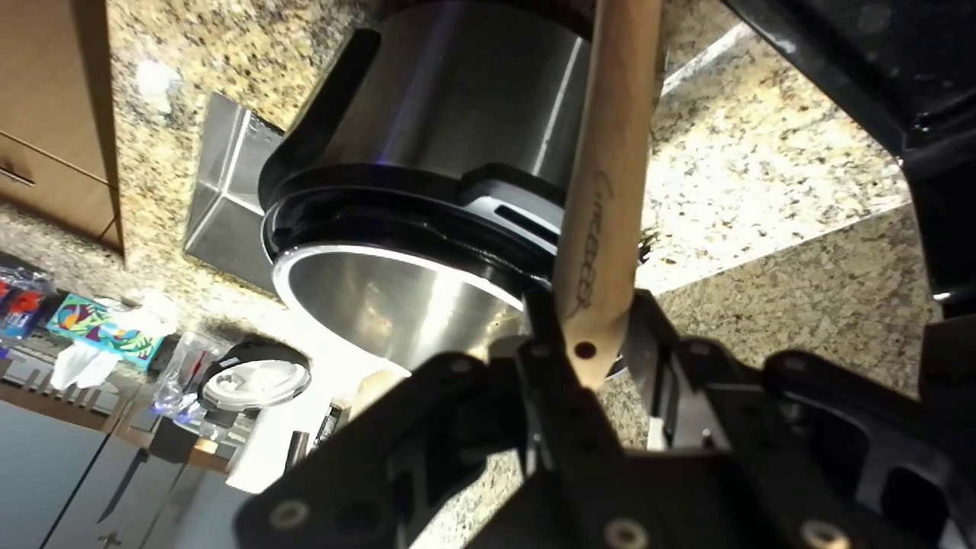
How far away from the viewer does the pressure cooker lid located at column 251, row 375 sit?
In this image, the depth of the pressure cooker lid located at column 251, row 375 is roughly 123.3 centimeters.

